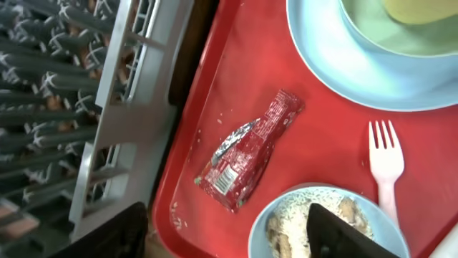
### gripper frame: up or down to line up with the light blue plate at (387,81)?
up

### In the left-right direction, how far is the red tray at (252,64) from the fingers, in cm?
right: 2.4 centimeters

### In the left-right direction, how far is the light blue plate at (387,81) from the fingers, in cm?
right: 13.6 centimeters

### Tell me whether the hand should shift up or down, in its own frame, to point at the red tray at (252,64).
up

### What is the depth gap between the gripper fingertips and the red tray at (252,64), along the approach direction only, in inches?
~6.4 inches

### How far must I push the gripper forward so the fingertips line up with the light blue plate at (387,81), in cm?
~12.4 centimeters

